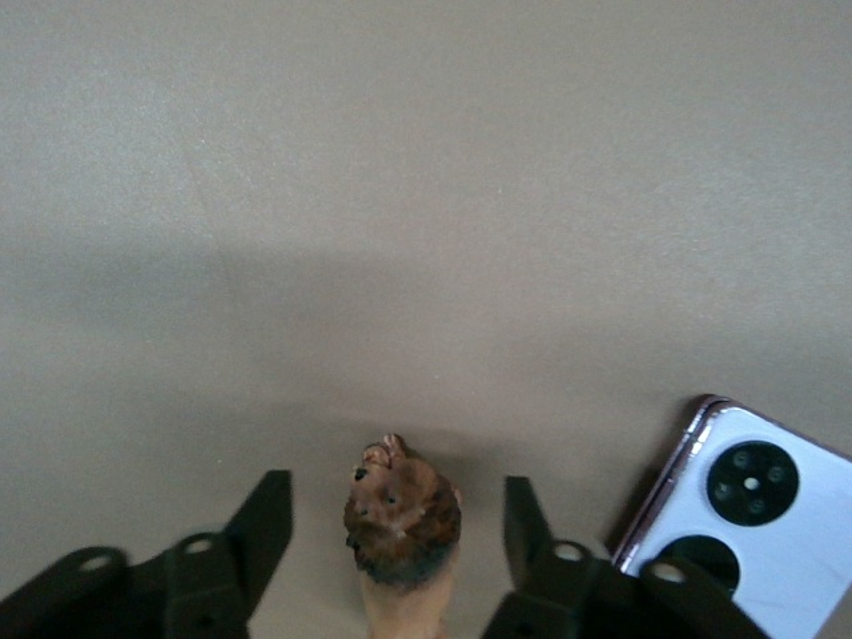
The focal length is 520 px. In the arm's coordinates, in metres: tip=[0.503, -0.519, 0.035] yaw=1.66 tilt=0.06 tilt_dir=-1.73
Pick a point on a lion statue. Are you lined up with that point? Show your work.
Lion statue: pixel (404, 519)
Spot straight below the gripper: (397, 520)
Gap right in the picture ~ 0.005 m
Gap up in the picture ~ 0.011 m
Picture right, in the arm's axes = (cos(yaw), sin(yaw)) = (cos(1.66), sin(1.66)) = (-0.089, 0.996)
Picture up, in the arm's axes = (-sin(yaw), cos(yaw)) = (-0.996, -0.089)
Move = gap right * picture right + gap up * picture up = 0.005 * (-0.089, 0.996) + 0.011 * (-0.996, -0.089) = (-0.011, 0.004) m
Goal = tip + move = (0.503, -0.519) + (-0.011, 0.004) = (0.492, -0.515) m
Distance to move = sqrt((-0.011)**2 + 0.004**2) = 0.012 m
Lined up (within 0.02 m)? 0.012 < 0.02, so yes
